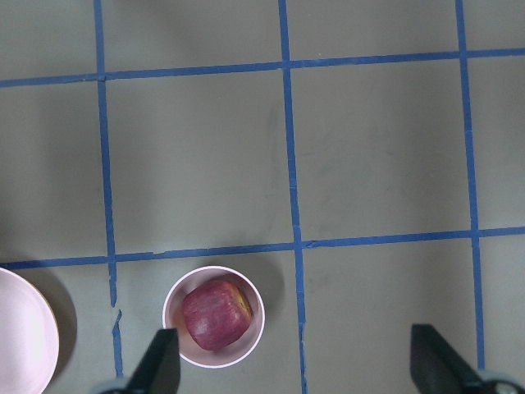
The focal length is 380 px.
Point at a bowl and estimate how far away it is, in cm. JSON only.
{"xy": [238, 350], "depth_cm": 46.7}
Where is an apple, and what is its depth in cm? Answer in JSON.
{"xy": [216, 309], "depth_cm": 45.5}
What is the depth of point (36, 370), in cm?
48.6
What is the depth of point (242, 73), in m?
0.497
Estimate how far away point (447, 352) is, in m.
0.123
